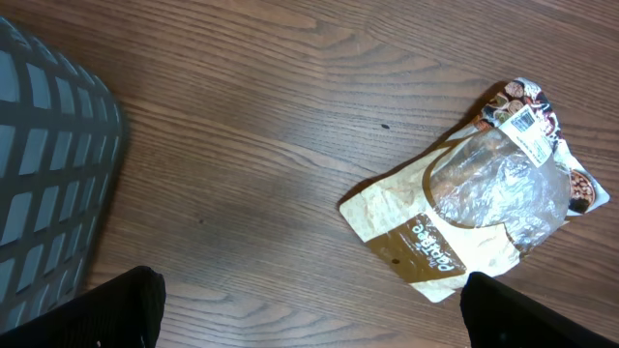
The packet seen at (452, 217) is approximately 12 centimetres in width.
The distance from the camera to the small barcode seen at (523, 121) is 29 centimetres.
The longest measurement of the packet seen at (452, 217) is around 20 centimetres.
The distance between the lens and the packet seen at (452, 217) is 28 centimetres.
